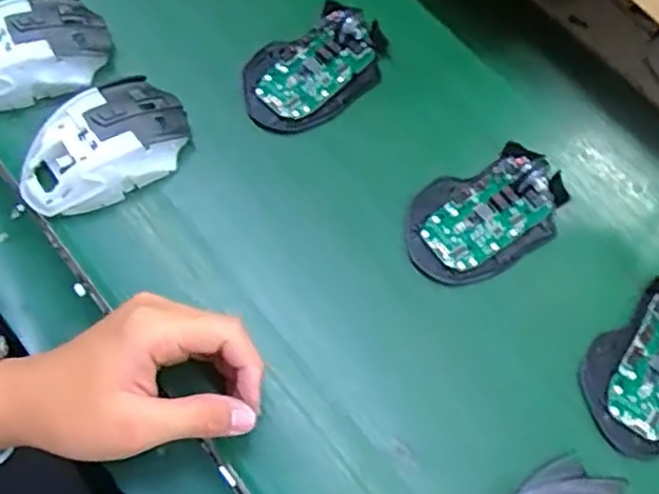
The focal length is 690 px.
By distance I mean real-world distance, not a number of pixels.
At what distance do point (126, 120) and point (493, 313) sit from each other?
261 millimetres

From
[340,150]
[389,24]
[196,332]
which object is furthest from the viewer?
[389,24]

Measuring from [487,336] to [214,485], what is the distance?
0.187 meters

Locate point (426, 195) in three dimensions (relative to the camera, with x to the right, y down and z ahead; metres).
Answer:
(0.065, -0.034, 0.468)

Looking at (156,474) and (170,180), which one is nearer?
(156,474)

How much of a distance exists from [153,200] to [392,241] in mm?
160

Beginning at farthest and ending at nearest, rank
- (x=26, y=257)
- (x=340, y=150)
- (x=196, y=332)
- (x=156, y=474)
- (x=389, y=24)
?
(x=389, y=24) → (x=340, y=150) → (x=26, y=257) → (x=156, y=474) → (x=196, y=332)

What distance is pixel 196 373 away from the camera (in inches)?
16.03

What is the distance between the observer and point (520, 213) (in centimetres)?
46.4

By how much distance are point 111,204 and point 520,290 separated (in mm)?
269

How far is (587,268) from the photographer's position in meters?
0.457

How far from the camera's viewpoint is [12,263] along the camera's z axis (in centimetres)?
43.0

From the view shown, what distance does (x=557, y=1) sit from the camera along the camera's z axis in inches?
22.07

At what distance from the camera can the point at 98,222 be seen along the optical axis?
45.0cm

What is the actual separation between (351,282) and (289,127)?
11.7 centimetres

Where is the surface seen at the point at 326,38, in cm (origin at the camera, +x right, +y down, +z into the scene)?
(-0.2, -14.7, 49.7)

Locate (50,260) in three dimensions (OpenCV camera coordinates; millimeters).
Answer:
(-175, 9, 430)

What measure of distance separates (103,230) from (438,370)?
0.231 meters

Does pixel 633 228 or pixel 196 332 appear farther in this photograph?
pixel 633 228

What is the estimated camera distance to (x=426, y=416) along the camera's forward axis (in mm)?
416

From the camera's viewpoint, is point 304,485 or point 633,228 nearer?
point 304,485

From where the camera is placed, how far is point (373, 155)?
1.565 feet

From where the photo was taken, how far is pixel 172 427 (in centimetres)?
33.6
